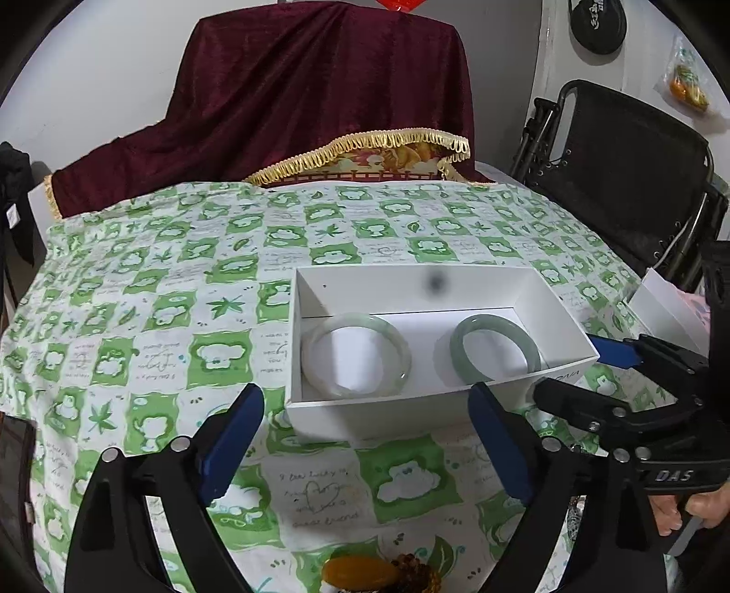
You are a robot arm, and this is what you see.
Operator: What distance is the spot at (415, 530) from the camera at? I need it in centimeters. Leave out the unit.
Robot: 10.3
Operator: Quick one: depth of the spot at (273, 331)? I need it in centimeters. Leave out the unit.
Robot: 18.4
Operator: camera to the spot at (378, 89) distance pls
I need it in centimeters. Leave out the unit.
Robot: 30.9
Operator: The spot at (362, 527) is how far from the camera? I need it in centimeters. Leave out the unit.
Robot: 10.3
Operator: Guess how far the spot at (235, 275) is from the lens. I need it in centimeters. Leave out the unit.
Robot: 22.0
Operator: Does the gap between the lens and the spot at (281, 263) exceed 47 cm? Write 1 for yes and 0 for no.
Robot: 0
Operator: What's the depth to the spot at (517, 202)? I need it in centimeters. Leave out the unit.
Robot: 43.2
